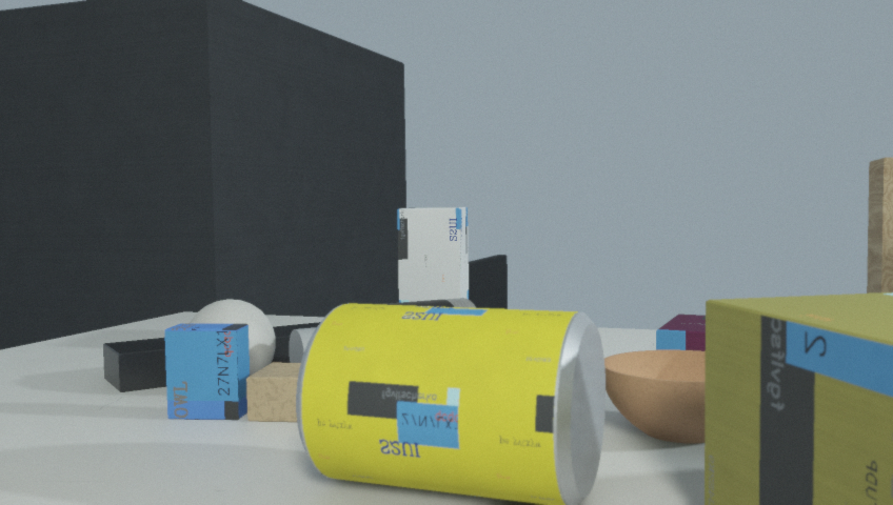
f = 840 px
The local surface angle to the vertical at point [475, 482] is 40 degrees.
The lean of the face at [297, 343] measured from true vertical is 2 degrees.
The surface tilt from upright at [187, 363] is 0 degrees.
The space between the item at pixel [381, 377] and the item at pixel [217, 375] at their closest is 0.098 metres.
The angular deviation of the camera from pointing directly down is 86 degrees.
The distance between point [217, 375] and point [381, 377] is 0.172 metres.
